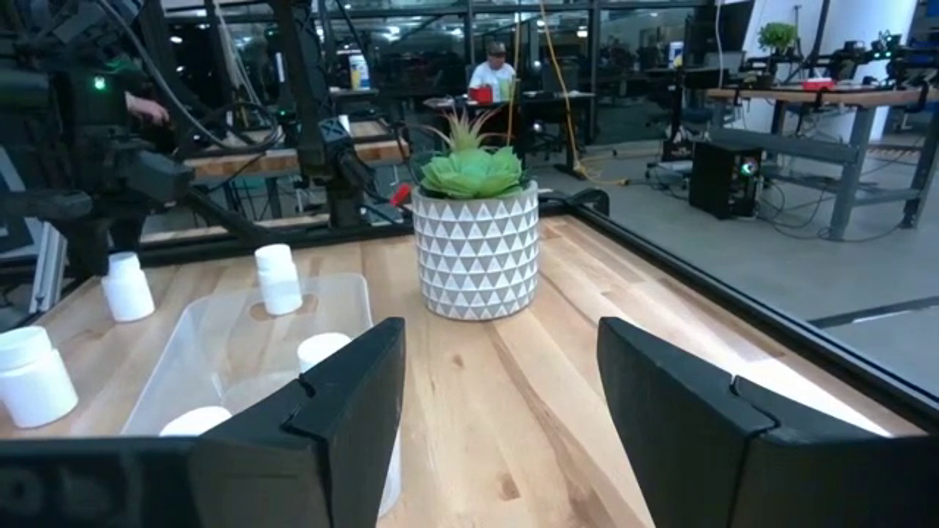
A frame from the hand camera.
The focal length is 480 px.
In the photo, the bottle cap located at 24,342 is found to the left of the gripper.
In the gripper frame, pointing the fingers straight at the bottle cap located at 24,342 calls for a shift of 34.5 cm left and 12.6 cm down.
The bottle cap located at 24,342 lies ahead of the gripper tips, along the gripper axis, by 21.6 cm.
